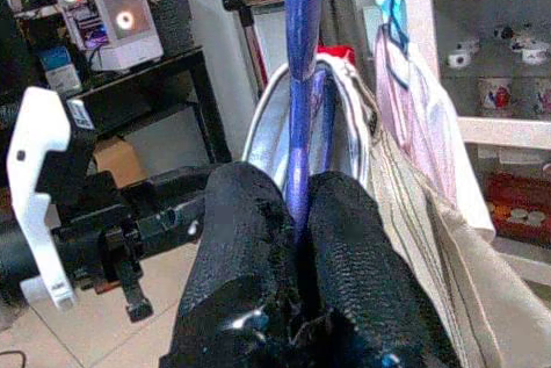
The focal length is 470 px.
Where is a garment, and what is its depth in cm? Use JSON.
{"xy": [420, 117], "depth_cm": 60.3}
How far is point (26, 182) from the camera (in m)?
0.213
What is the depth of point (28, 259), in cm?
23.1
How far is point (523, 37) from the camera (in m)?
1.012
